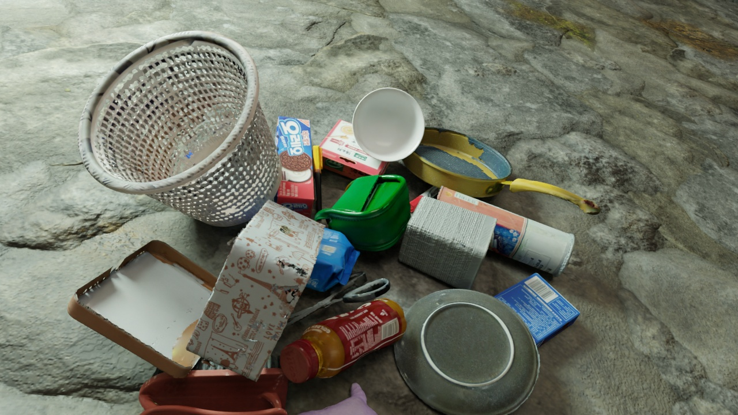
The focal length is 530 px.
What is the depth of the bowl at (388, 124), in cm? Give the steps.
Edges: (388, 87), (388, 162)
Real span parallel to the image plane ≈ 12.4 cm
Span in the image = 162 - 87 = 75 px
Distance from the camera = focal length * real span / span in the image = 530 * 12.4 / 75 = 87.6 cm
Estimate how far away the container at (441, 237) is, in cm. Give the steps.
Edges: (406, 227), (485, 255)
Real span parallel to the image plane ≈ 12.1 cm
Span in the image = sqrt((485 - 406)^2 + (255 - 227)^2) = 84 px
Distance from the camera = focal length * real span / span in the image = 530 * 12.1 / 84 = 76.3 cm
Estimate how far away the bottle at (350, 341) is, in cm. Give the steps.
Edges: (283, 373), (401, 307)
Real span parallel to the image plane ≈ 15.1 cm
Span in the image = sqrt((401 - 283)^2 + (373 - 307)^2) = 135 px
Distance from the camera = focal length * real span / span in the image = 530 * 15.1 / 135 = 59.3 cm
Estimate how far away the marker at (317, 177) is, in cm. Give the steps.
Edges: (316, 145), (320, 210)
Real span parallel to the image plane ≈ 10.1 cm
Span in the image = sqrt((320 - 316)^2 + (210 - 145)^2) = 65 px
Distance from the camera = focal length * real span / span in the image = 530 * 10.1 / 65 = 82.4 cm
